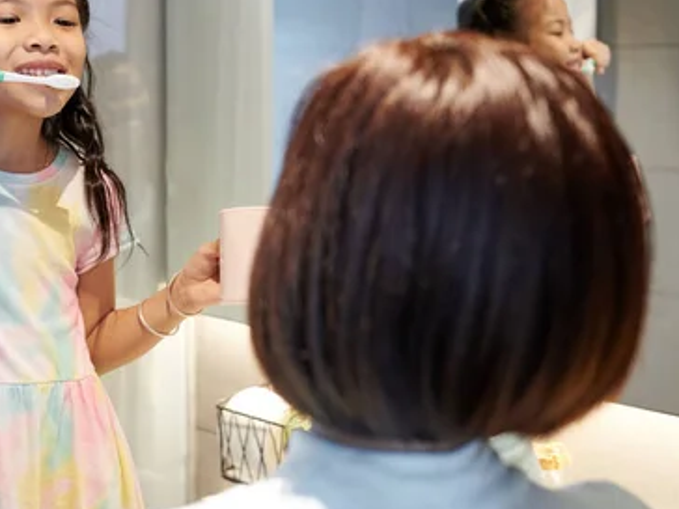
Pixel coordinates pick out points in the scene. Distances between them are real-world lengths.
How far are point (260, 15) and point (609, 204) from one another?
1052 mm

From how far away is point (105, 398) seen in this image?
109cm

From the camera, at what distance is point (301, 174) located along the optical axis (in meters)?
0.51

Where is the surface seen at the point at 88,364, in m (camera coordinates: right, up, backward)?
(-0.22, -0.10, -1.09)

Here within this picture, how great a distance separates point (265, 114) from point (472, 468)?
1028 millimetres

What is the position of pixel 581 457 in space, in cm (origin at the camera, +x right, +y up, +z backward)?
(24, -20, -125)

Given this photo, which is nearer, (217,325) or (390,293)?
(390,293)

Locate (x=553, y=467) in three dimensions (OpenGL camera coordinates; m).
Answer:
(0.20, -0.20, -1.17)

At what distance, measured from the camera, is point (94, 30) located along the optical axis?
1.53 meters

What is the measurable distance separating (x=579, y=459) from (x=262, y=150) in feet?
1.78

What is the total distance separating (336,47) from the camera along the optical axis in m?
1.44

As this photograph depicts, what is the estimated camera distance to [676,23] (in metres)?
1.12

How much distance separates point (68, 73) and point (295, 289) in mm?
619

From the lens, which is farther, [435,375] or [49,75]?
[49,75]

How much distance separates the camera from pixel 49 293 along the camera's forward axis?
3.47 feet

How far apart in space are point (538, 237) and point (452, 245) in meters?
0.03

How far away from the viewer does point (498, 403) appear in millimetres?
514

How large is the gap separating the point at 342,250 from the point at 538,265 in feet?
0.25

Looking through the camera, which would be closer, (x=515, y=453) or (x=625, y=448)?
(x=515, y=453)

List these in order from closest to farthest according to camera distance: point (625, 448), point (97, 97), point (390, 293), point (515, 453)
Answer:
point (390, 293) → point (515, 453) → point (625, 448) → point (97, 97)

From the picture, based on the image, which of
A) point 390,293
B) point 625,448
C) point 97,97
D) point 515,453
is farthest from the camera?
point 97,97

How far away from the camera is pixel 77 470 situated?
1057 mm

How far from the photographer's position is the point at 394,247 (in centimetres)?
49
